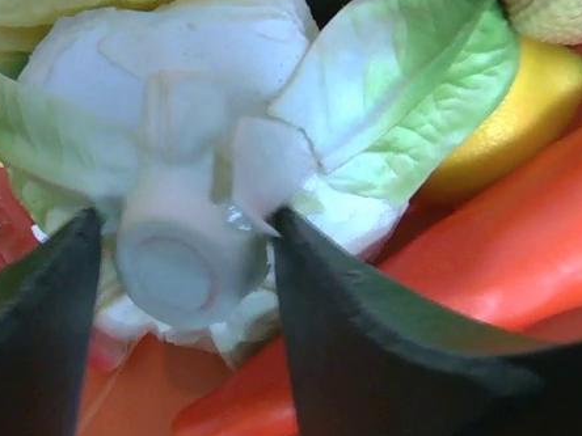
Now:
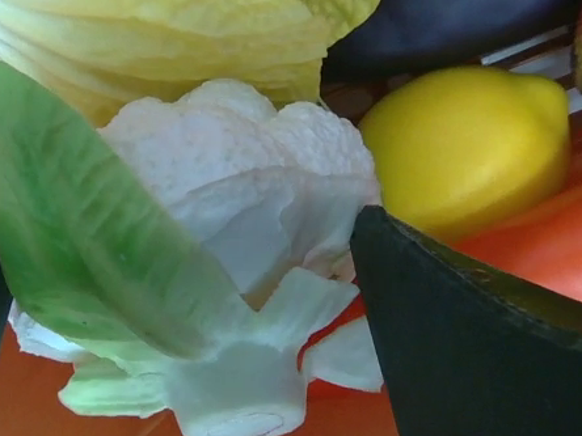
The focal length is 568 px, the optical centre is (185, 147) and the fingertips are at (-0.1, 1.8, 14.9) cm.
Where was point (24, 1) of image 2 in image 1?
out of view
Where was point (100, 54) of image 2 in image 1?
[2, 12]
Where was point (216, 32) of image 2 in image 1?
out of view
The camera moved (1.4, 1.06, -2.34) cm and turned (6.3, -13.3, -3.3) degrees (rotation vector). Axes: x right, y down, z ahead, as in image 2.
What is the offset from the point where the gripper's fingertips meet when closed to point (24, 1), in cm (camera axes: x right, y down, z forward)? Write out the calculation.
In image 1: out of view, so can't triangulate
Depth ~ 16.7 cm
Right of the camera = (x - centre x) * depth / focal length = (24 - 185) * 16.7 / 568 = -4.7 cm
Down from the camera = (y - centre y) * depth / focal length = (1 - 147) * 16.7 / 568 = -4.3 cm
Offset = (right, down, depth) - fingertips = (-4.7, -4.3, 16.7) - (-0.1, 1.8, 14.9) = (-4.6, -6.1, 1.8) cm
Between the fingers? no
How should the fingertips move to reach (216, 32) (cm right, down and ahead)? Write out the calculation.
In image 1: out of view, so can't triangulate
Depth ~ 15.1 cm
Right of the camera = (x - centre x) * depth / focal length = (216 - 185) * 15.1 / 568 = 0.8 cm
Down from the camera = (y - centre y) * depth / focal length = (32 - 147) * 15.1 / 568 = -3.1 cm
Offset = (right, down, depth) - fingertips = (0.8, -3.1, 15.1) - (-0.1, 1.8, 14.9) = (0.9, -4.9, 0.2) cm
Between the fingers? no
